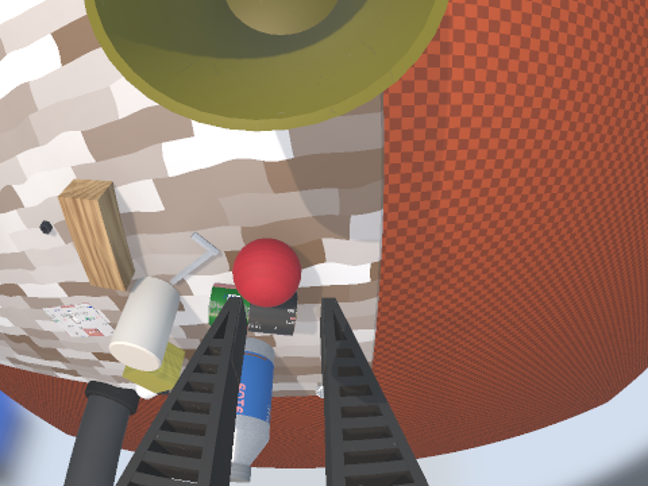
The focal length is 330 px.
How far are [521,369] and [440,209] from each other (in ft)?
5.42

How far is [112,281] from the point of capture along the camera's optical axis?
204mm

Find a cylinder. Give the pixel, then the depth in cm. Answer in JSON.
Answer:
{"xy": [146, 324], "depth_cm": 20.1}

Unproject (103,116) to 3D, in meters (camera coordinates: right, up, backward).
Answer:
(-0.122, 0.072, -0.146)

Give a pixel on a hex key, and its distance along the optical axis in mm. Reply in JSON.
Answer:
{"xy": [197, 261], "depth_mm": 217}

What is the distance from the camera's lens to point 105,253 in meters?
0.19

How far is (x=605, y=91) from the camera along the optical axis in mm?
697

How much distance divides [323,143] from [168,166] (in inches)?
3.53

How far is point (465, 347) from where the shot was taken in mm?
1578

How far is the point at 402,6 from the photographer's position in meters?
0.07

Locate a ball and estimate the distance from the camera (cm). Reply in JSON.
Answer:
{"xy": [266, 272], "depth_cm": 18.1}

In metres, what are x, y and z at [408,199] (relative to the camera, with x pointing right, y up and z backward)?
(0.252, 0.130, -0.958)

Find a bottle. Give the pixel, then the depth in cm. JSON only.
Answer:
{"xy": [253, 408], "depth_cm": 24.0}

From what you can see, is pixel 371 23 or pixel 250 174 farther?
pixel 250 174

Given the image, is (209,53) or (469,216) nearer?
(209,53)

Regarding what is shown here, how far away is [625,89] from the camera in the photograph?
68.2cm

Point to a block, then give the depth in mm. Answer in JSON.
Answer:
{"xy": [97, 232], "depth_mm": 174}

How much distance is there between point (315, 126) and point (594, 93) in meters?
1.08

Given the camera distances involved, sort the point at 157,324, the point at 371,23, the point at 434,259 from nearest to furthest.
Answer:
the point at 371,23, the point at 157,324, the point at 434,259

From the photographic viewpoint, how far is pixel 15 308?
266mm

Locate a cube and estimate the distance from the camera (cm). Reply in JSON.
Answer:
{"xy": [161, 375], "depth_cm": 26.8}

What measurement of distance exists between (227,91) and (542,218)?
4.104 ft

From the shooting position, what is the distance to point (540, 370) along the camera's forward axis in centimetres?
196.2
